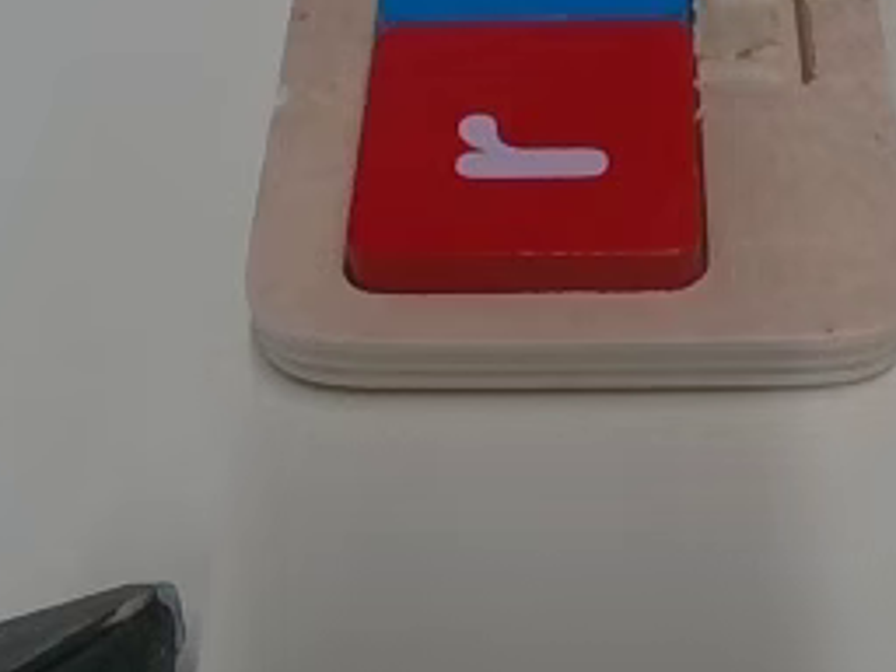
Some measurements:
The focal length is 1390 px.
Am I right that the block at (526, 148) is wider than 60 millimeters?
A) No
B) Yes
A
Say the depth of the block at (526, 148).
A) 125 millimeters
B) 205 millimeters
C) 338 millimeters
A
